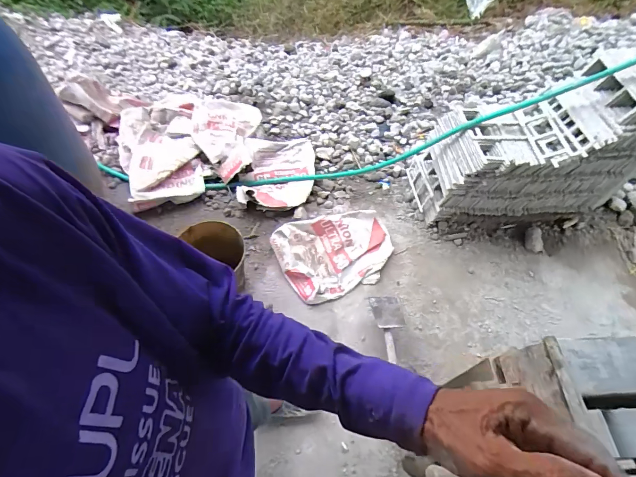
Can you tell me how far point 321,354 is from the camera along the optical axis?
1.077 ft

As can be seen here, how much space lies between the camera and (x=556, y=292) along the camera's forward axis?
1.612 metres

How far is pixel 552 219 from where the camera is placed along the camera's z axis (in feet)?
6.089

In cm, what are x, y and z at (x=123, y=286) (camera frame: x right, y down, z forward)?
(-13.7, 3.4, 24.8)

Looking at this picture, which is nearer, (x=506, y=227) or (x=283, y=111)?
(x=506, y=227)

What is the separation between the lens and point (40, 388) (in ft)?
0.596

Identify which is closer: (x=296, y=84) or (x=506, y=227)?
(x=506, y=227)

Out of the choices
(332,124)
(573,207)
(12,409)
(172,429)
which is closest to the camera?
(12,409)

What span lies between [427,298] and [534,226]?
77.4cm

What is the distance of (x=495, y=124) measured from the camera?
1.572 m

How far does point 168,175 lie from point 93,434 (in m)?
1.937

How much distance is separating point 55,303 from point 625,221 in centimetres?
249.3

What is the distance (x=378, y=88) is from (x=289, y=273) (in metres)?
1.783

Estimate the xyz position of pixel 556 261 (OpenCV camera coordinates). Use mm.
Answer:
(1155, 113, 1708)

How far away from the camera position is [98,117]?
86.56 inches

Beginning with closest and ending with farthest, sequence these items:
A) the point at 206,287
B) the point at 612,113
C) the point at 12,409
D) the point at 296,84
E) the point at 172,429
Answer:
the point at 12,409 < the point at 172,429 < the point at 206,287 < the point at 612,113 < the point at 296,84

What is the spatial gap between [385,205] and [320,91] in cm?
122.9

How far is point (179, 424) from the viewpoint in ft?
1.049

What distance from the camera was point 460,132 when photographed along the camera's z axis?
1.610m

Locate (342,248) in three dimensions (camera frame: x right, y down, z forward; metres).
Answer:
(0.119, 0.046, 1.694)

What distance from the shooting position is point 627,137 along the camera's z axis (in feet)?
4.589

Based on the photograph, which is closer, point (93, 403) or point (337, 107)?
point (93, 403)

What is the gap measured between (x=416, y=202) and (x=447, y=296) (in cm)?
53.3
